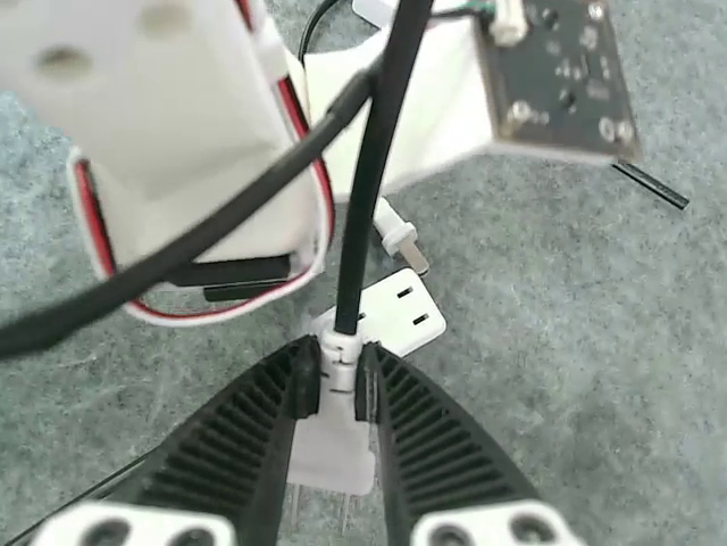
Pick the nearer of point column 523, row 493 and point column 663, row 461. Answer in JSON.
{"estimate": "point column 523, row 493"}
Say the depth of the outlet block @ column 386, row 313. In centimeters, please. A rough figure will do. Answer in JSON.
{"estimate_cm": 21}
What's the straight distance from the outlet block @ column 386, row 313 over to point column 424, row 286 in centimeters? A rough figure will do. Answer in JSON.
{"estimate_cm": 2}
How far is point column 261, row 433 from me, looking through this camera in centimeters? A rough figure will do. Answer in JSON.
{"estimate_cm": 10}
